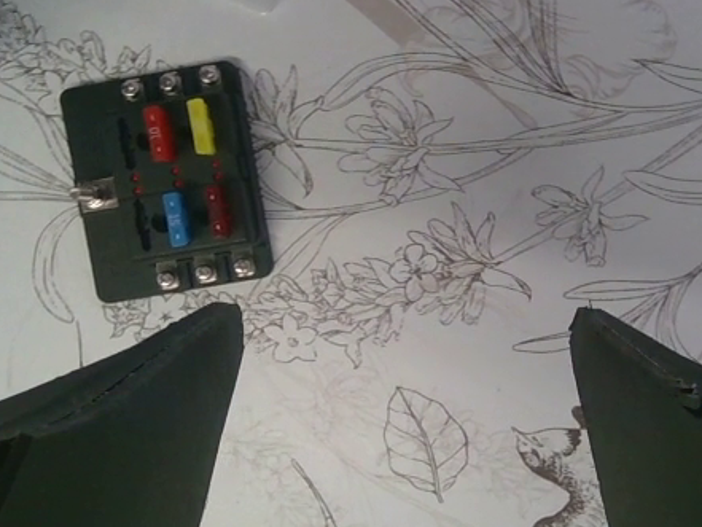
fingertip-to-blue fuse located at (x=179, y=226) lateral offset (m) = left 0.078
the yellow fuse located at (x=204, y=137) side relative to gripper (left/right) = left
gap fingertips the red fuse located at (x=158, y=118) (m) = 0.124
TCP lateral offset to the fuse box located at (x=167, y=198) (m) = left 0.081
